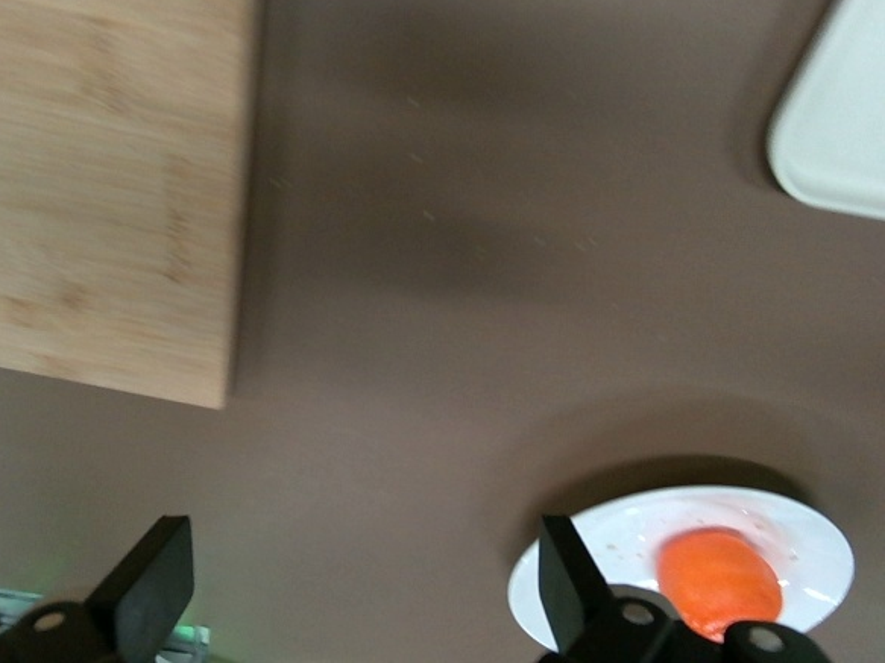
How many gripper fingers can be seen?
Two gripper fingers can be seen.
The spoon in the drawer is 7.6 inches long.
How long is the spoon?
7.6 inches
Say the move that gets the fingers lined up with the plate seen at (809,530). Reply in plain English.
26.9 cm right and 9.9 cm down to line up with the plate seen at (809,530).
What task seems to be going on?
The gripper seems to be working near a plate, perhaps to pick up the item on it.
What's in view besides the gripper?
Wooden board, white oval plate, shiny orange-red item, white rounded-corner object
